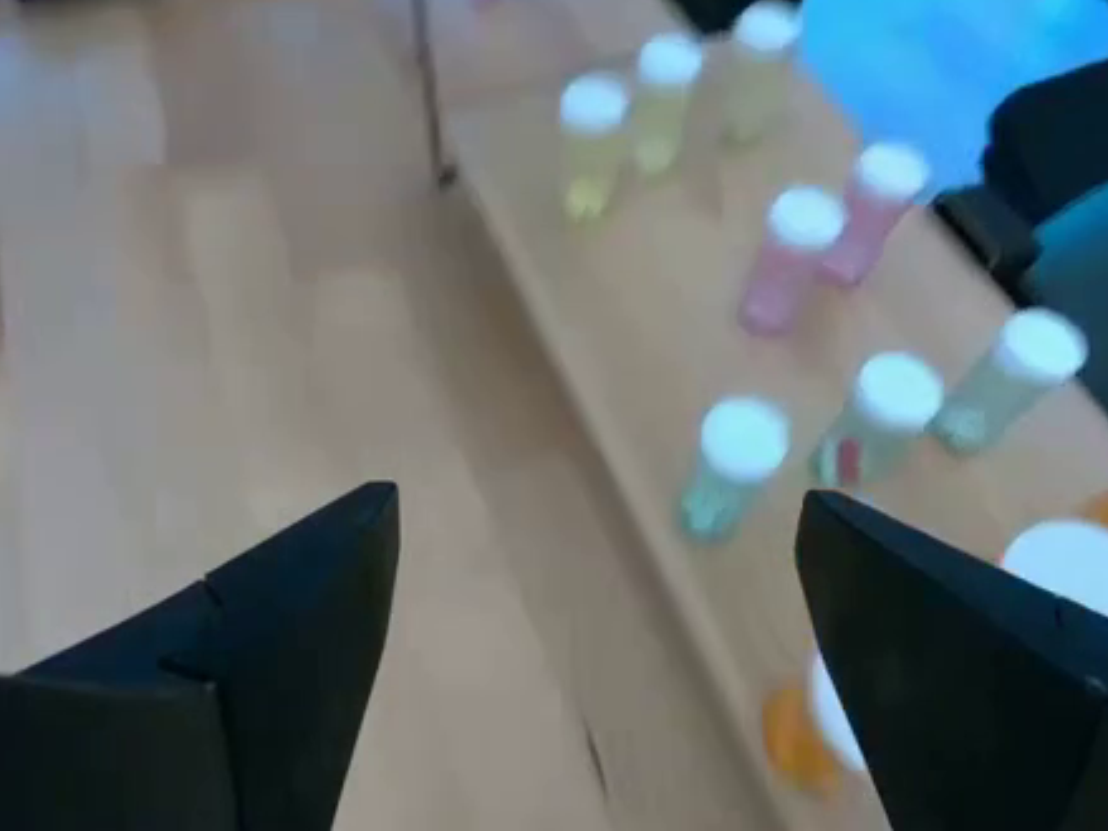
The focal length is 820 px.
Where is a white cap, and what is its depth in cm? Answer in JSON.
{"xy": [1071, 556], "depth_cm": 22.8}
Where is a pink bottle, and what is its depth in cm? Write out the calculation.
Pixel: (808, 213)
Edges: (761, 249), (815, 275)
Size in pixels = √((815 − 761)² + (275 − 249)²) = 60 px
True size ≈ 2.4 cm
Distance = focal length × true size ÷ size in pixels = 820 × 2.4 ÷ 60 = 32.8 cm
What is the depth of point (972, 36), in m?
1.906
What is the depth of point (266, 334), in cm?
39.9
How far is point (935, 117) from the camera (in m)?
1.747
